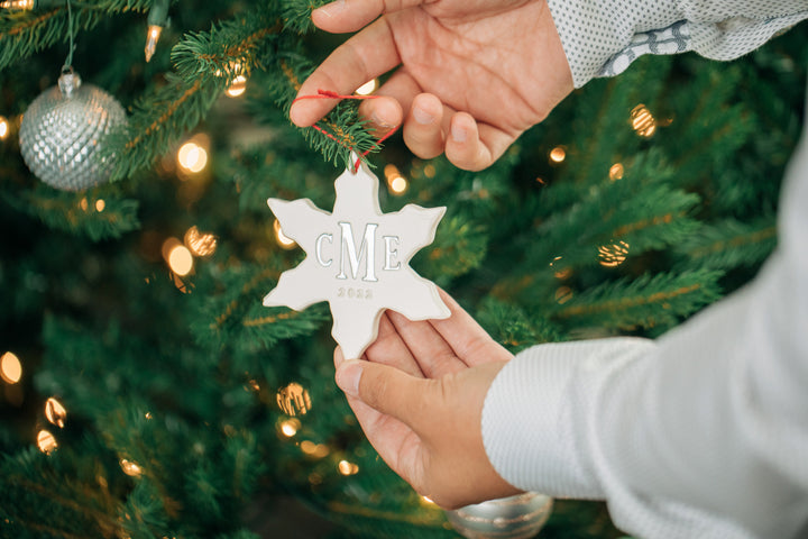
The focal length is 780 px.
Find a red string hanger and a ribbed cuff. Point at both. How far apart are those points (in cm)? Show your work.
Red string hanger: pixel (334, 138), depth ≈ 44.6 cm
Ribbed cuff: pixel (551, 414), depth ≈ 38.4 cm
Difference across the image ≈ 18.5 cm
Depth difference = 44.6 − 38.4 = 6.2 cm
Total distance = √(difference across the image² + depth difference²) = √(18.5² + 6.2²) = 19.5 cm
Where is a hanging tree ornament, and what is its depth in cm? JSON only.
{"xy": [358, 261], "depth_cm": 48.3}
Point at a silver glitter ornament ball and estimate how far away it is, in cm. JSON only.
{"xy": [70, 134], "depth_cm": 46.7}
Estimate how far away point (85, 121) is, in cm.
46.9
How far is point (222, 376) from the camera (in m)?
0.580
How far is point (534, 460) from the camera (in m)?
0.389
